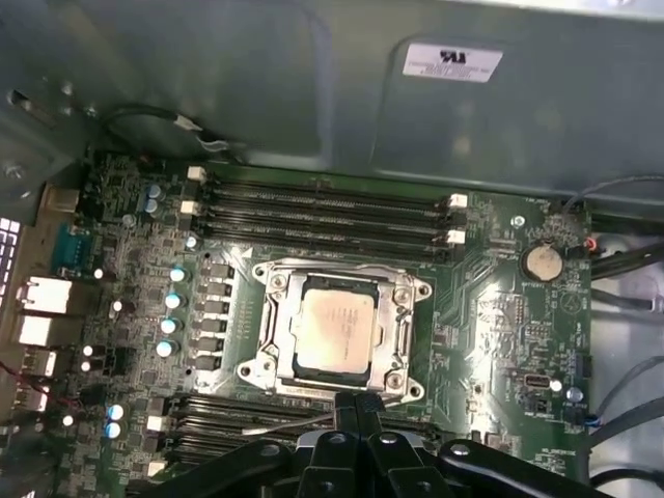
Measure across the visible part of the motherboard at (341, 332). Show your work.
Actual span ≈ 29.6 cm
Endpoints: (68, 325), (588, 340)
Span in pixels = √((588 − 68)² + (340 − 325)²) = 520 px
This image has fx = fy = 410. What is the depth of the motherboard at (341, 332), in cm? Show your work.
Depth = focal length × actual span / span in pixels = 410 × 29.6 / 520 = 23.3 cm
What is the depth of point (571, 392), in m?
0.228
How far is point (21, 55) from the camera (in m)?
0.158
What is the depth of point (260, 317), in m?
0.237
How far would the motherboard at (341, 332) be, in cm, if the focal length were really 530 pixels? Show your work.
Depth = focal length × actual span / span in pixels = 530 × 29.6 / 520 = 30.2 cm
